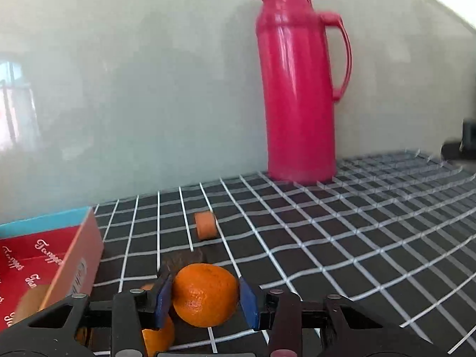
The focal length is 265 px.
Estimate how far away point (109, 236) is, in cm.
35.5
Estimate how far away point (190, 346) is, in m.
0.181
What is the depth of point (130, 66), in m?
0.420
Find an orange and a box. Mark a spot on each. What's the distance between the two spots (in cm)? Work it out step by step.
Orange: at (204, 296), depth ≈ 12.5 cm
Box: at (79, 251), depth ≈ 23.1 cm
Gap across the image ≈ 12.1 cm
Depth gap = 23.1 - 12.5 = 10.6 cm
Total distance = sqrt(gap across the image^2 + depth gap^2) = sqrt(12.1^2 + 10.6^2) = 16.1 cm
